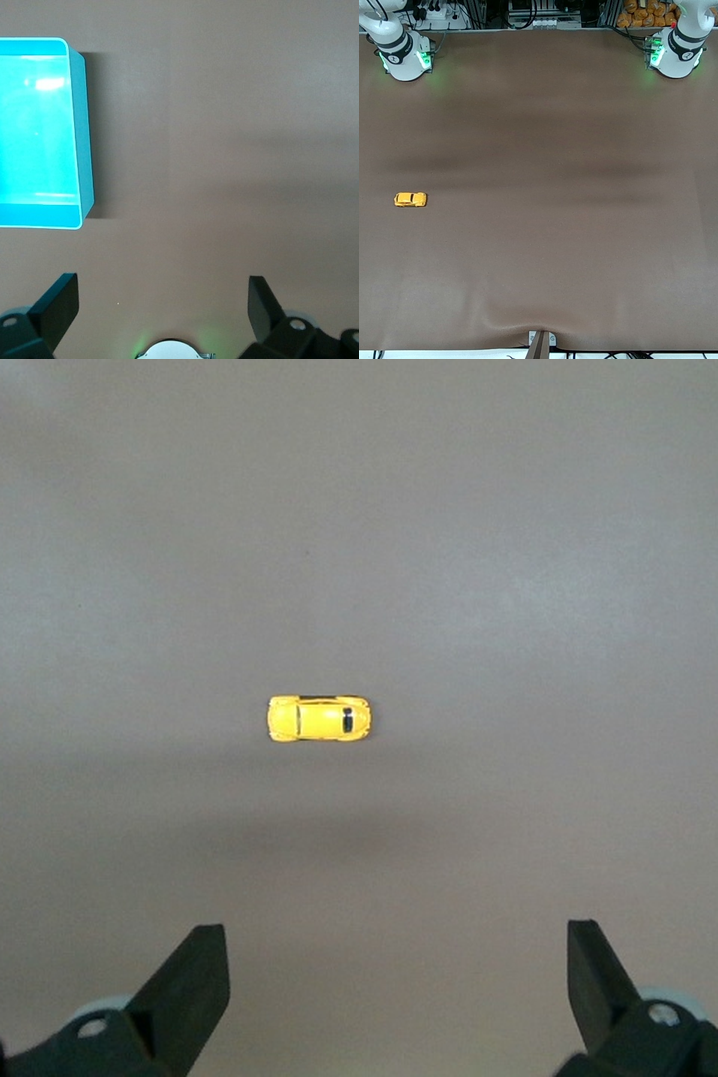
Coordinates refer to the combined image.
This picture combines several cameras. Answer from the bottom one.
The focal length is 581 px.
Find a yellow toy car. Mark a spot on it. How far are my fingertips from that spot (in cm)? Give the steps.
Where the fingertips would meet: pixel (399, 930), depth ≈ 16.4 cm
Yellow toy car: pixel (318, 719), depth ≈ 57.6 cm
Forward = object depth - fingertip depth = 57.6 - 16.4 = 41.2 cm
Right of the fingertips ≈ -10.7 cm
Down from the fingertips ≈ -6.0 cm
Straight-line distance = sqrt(forward^2 + right^2 + down^2) = sqrt(41.2^2 + (-10.7)^2 + (-6.0)^2) = 43.0 cm
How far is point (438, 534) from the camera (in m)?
0.59
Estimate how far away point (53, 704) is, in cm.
60.8
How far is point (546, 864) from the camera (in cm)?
61.9
